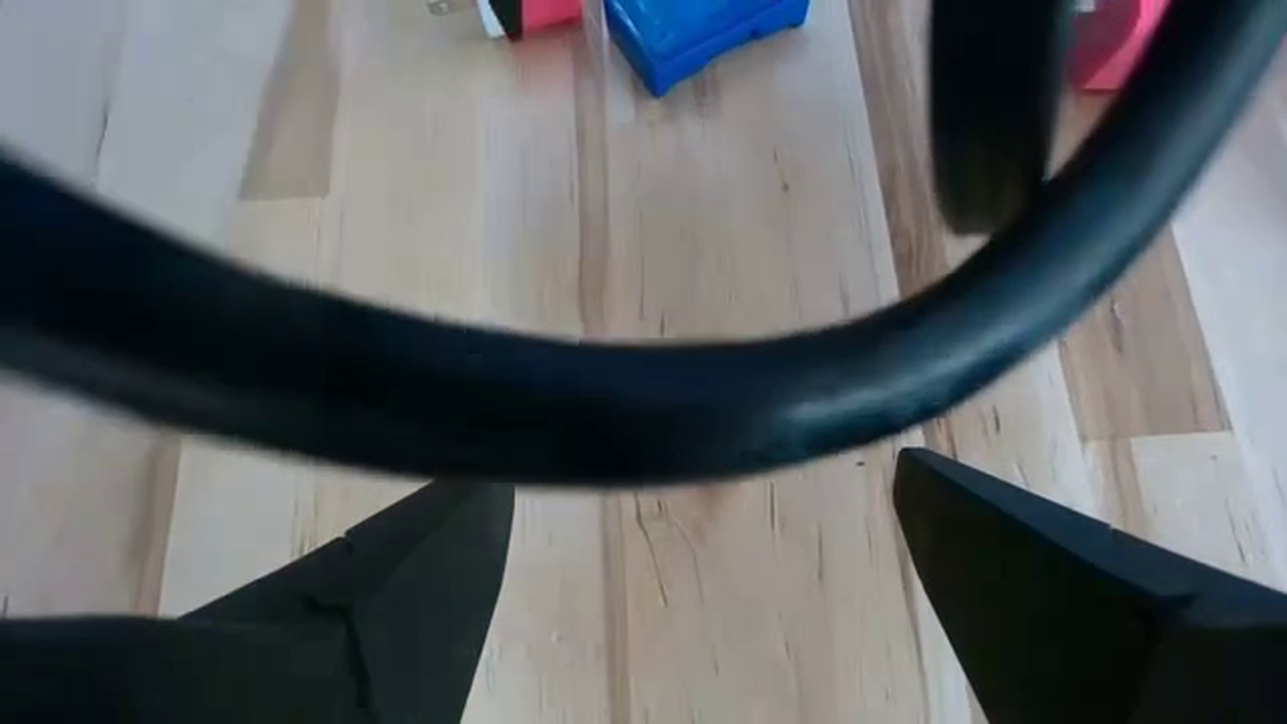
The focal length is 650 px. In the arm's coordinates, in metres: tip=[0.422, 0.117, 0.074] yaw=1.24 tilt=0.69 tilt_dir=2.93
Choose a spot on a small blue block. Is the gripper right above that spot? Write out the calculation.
Small blue block: at (672, 33)
Spot straight below the gripper: (719, 520)
Gap right in the image ≈ -0.011 m
Gap up in the image ≈ 0.152 m
Image right, in the arm's axes = (cos(yaw), sin(yaw)) = (cos(1.24), sin(1.24)) = (0.325, 0.946)
Image up, in the arm's axes = (-sin(yaw), cos(yaw)) = (-0.946, 0.325)
Move = gap right · image right + gap up · image up = -0.011 · (0.325, 0.946) + 0.152 · (-0.946, 0.325) = (-0.147, 0.039) m
Target = tip + move = (0.422, 0.117) + (-0.147, 0.039) = (0.275, 0.156) m
Length of the move = √((-0.147)² + 0.039²) = 0.152 m
Lined up (within 0.02 m)? 0.152 ≥ 0.02, so no
